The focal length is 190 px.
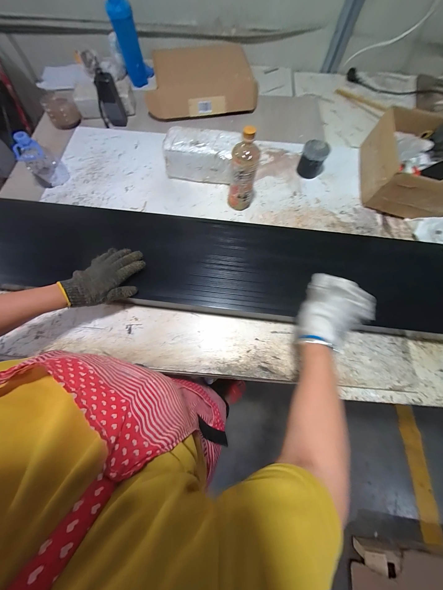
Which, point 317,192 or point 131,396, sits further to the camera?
point 317,192

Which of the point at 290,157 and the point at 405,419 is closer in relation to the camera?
the point at 290,157

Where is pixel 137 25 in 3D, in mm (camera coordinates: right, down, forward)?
(-392, -1250, 885)

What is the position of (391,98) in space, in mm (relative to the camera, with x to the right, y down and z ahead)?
(740, -856, 829)

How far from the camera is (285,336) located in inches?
18.53

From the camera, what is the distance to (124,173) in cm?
68.2

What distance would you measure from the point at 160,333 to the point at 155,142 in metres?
0.74

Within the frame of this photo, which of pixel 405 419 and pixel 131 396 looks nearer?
pixel 131 396

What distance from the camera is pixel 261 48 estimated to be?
861mm

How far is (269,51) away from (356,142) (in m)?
0.60

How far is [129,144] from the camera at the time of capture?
731 millimetres

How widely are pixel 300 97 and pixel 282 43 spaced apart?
11.07 inches

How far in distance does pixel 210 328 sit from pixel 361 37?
1.38 meters

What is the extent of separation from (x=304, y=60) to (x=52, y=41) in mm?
1392

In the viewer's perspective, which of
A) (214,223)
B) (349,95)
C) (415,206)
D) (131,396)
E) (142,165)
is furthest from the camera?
(349,95)

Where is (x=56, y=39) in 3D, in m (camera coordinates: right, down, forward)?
(-0.925, -1.430, 1.067)

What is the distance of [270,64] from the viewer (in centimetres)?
89.6

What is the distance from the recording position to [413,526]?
1.04 meters

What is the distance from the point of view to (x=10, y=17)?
1.02 m

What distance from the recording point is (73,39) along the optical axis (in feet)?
3.38

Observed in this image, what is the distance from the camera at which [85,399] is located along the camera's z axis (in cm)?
17.9

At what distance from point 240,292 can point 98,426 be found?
0.35 m

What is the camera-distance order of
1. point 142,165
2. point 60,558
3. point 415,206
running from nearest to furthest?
point 60,558, point 415,206, point 142,165
